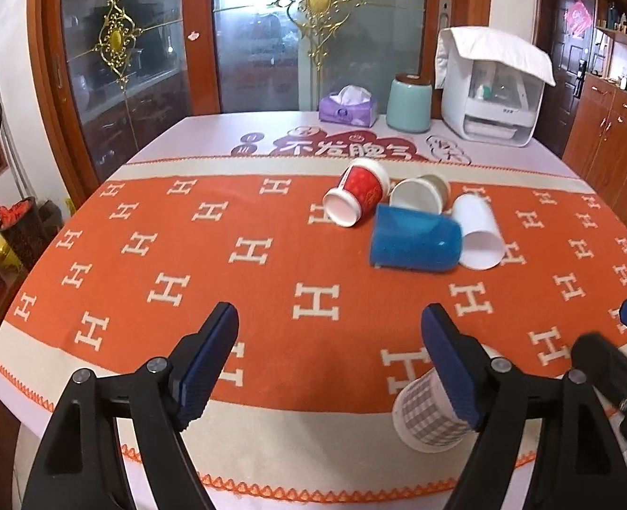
Which lies at the greater depth: the spot at pixel column 164, row 272 or the spot at pixel column 219, row 224? Use a full sentence.
Measured from the camera, the farther of the spot at pixel column 164, row 272 and the spot at pixel column 219, row 224 is the spot at pixel column 219, row 224.
Compute the depth of the spot at pixel column 149, row 152 in camera coordinates. (in centimetres) Use a full sentence.
In this image, the depth of the spot at pixel column 149, row 152 is roughly 66.9 centimetres.
distance camera the spot at pixel column 536, row 280
(in centimetres) Use a full sentence.
The estimated depth of the spot at pixel column 536, row 280 from the camera is 34.0 centimetres.
Is the gap between the camera and the spot at pixel column 242, row 460 smaller than 50 centimetres? (yes/no)
Yes
